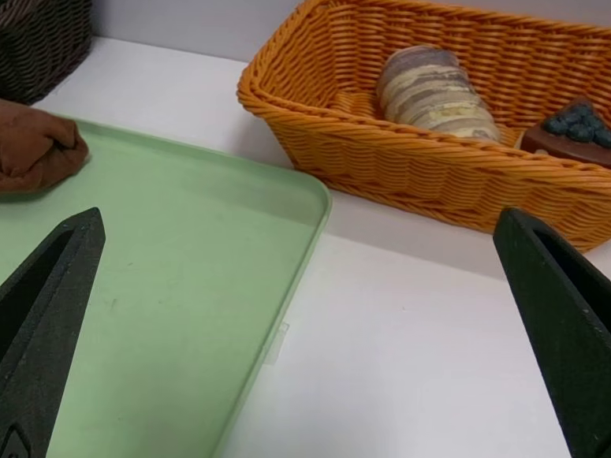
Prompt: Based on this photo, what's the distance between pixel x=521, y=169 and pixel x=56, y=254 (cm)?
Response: 27.1 centimetres

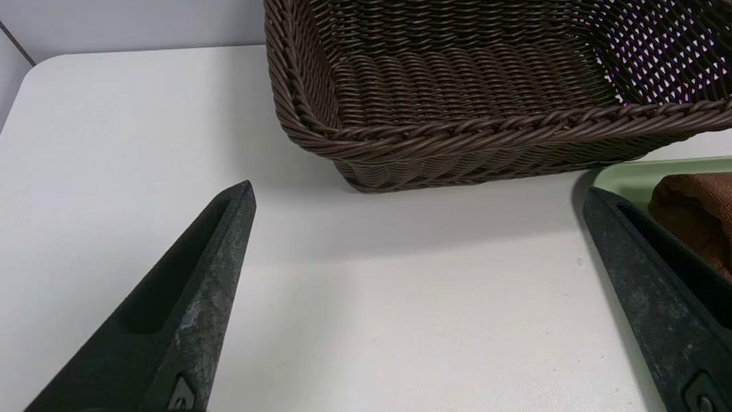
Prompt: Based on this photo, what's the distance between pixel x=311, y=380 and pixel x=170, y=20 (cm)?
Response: 30.9 centimetres

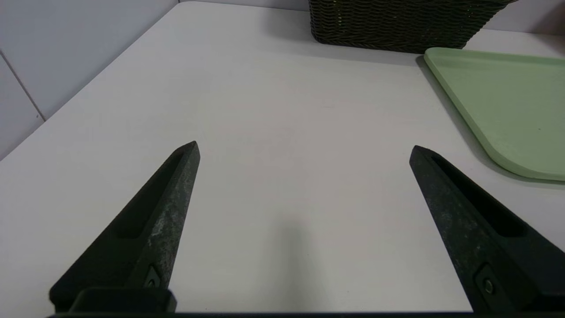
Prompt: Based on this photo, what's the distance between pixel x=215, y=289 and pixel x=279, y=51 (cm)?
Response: 34.1 centimetres

